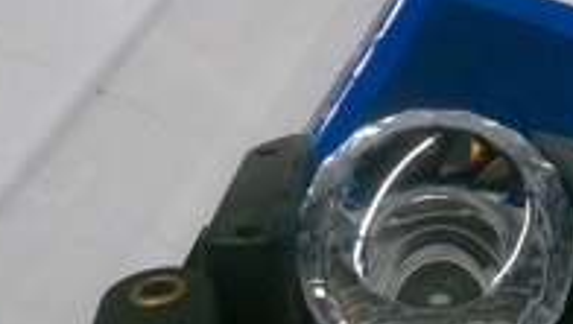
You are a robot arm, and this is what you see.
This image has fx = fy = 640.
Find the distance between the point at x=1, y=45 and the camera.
Approximately 22 cm.
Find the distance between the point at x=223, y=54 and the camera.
Approximately 20 cm.
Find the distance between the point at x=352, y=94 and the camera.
Approximately 16 cm.
